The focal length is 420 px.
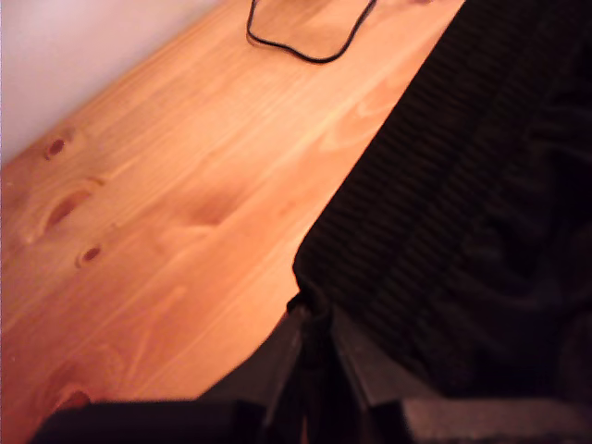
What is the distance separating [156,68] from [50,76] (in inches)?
3.21

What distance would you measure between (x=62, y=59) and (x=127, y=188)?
0.417 feet

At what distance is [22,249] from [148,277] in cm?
10.9

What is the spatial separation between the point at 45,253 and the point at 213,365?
0.510 ft

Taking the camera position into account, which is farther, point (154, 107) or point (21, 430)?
point (154, 107)

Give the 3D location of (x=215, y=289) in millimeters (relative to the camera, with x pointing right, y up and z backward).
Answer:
(-54, -36, -252)

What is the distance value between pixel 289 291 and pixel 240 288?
3.0cm

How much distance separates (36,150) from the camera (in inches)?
13.50

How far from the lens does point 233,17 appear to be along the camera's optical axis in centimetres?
36.3

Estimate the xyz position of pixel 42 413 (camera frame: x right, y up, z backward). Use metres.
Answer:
(-0.153, -0.106, -0.242)

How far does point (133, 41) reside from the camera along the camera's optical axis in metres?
0.357

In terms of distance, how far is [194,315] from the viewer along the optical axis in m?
0.247

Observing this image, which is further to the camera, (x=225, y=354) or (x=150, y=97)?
(x=150, y=97)

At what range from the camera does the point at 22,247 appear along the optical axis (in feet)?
0.987

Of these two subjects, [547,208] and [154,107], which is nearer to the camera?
[547,208]

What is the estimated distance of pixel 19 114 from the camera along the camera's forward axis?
0.338 m

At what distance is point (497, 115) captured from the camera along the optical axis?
0.846 ft

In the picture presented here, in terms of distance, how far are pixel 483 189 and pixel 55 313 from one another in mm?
276

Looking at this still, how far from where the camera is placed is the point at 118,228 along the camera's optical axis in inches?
11.38

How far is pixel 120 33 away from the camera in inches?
13.74

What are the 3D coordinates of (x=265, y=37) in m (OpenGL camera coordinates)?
(-0.033, 0.158, -0.343)
